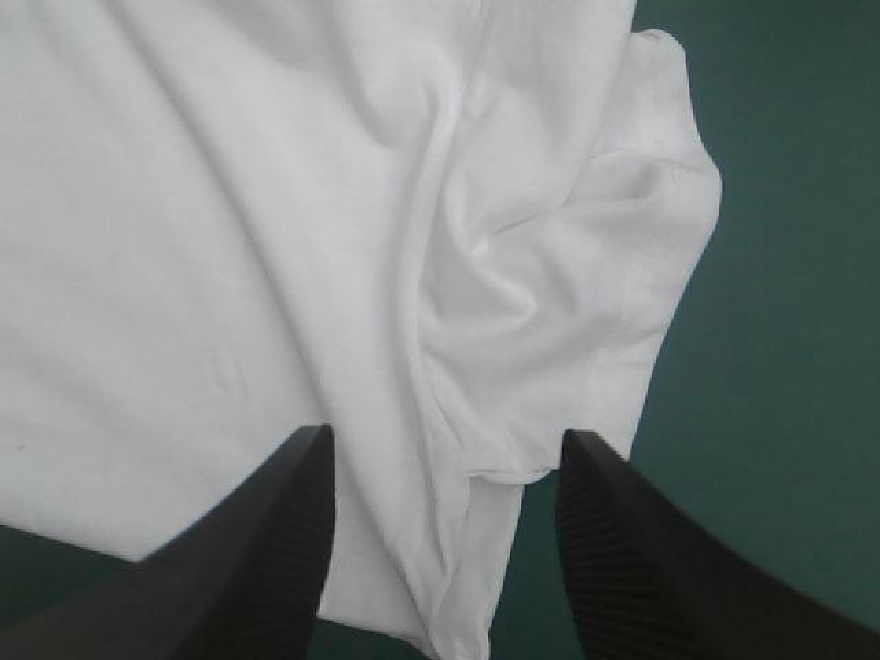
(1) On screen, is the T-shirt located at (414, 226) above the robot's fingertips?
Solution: Yes.
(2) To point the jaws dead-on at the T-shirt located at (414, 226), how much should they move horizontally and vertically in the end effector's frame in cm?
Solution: Left: 1.1 cm, then up: 0.6 cm.
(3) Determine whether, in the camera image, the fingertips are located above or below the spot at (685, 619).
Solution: Above.
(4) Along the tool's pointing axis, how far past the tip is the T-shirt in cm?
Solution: 15.3 cm.
